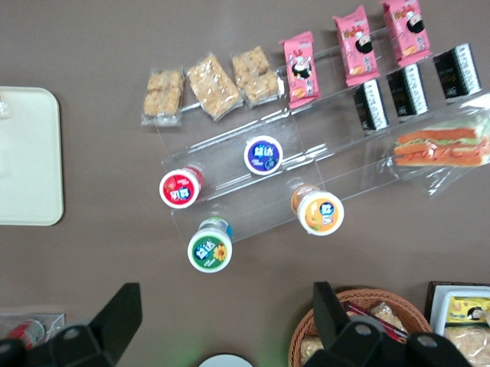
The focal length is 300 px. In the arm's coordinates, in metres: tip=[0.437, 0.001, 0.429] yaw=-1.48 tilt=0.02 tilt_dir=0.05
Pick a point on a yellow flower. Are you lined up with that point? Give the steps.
Yellow flower: at (220, 251)
Spot straight below the gripper: (244, 188)
Gap right in the picture ≈ -0.027 m
Gap up in the picture ≈ -0.053 m
Picture right, in the arm's axes = (cos(yaw), sin(yaw)) = (cos(-1.48), sin(-1.48)) = (0.091, -0.996)
Picture up, in the arm's axes = (-sin(yaw), cos(yaw)) = (0.996, 0.091)
Move = gap right × picture right + gap up × picture up = -0.027 × (0.091, -0.996) + (-0.053) × (0.996, 0.091) = (-0.055, 0.022) m
Target = tip + move = (0.437, 0.001) + (-0.055, 0.022) = (0.382, 0.023) m
Distance to move = √((-0.055)² + 0.022²) = 0.059 m
Lined up (within 0.02 m)? 0.059 ≥ 0.02, so no
